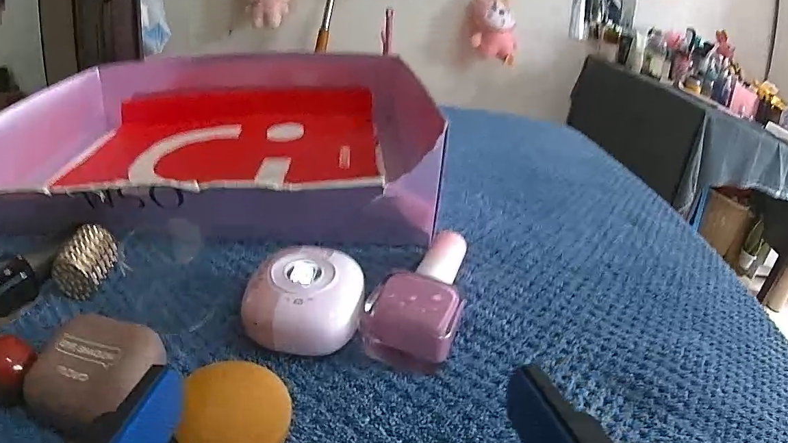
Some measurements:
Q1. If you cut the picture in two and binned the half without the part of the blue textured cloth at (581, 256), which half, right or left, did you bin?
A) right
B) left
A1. B)

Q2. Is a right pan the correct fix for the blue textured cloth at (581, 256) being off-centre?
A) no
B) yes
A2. B)

